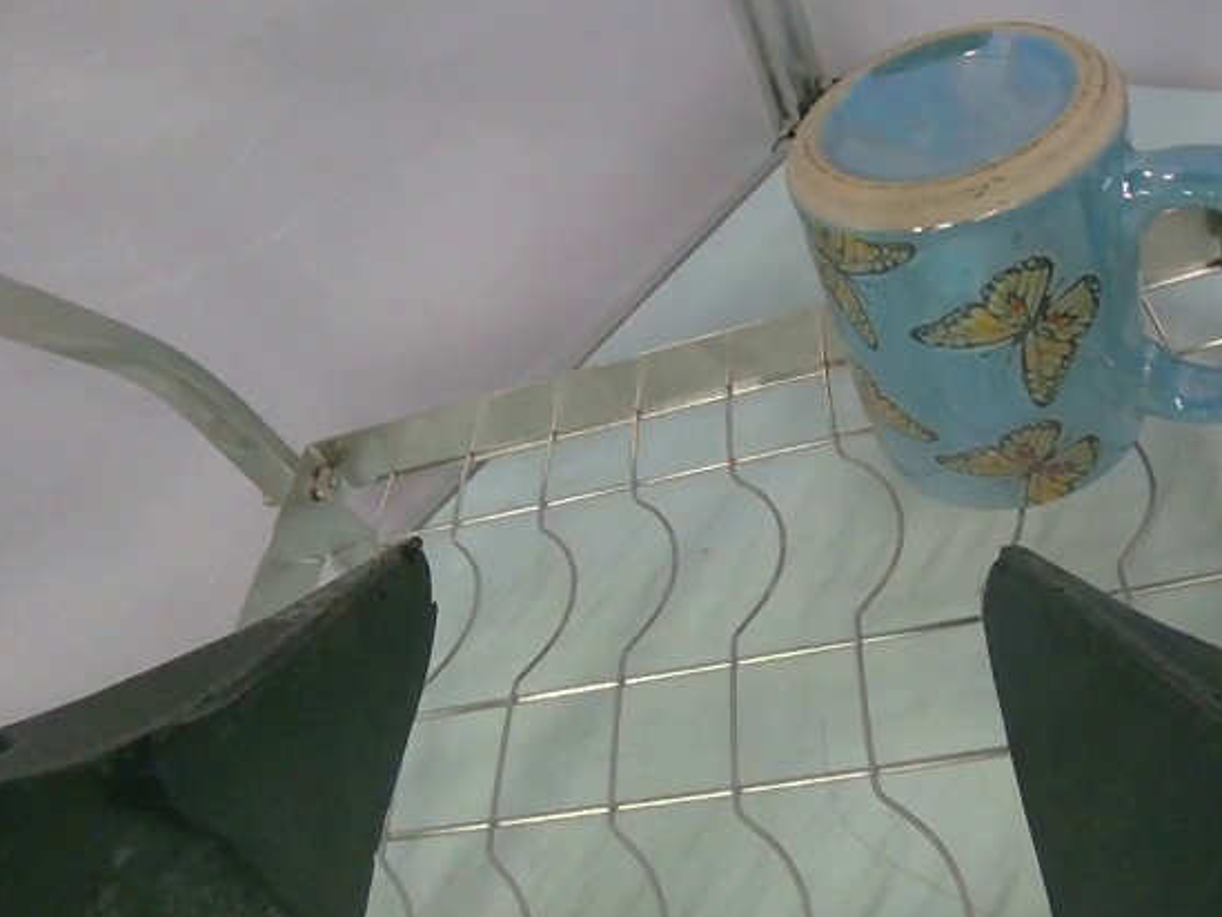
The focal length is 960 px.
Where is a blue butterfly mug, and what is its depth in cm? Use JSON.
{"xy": [980, 196], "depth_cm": 21.8}
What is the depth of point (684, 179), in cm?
60.8
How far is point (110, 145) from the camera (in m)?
0.385
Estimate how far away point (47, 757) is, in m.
0.071
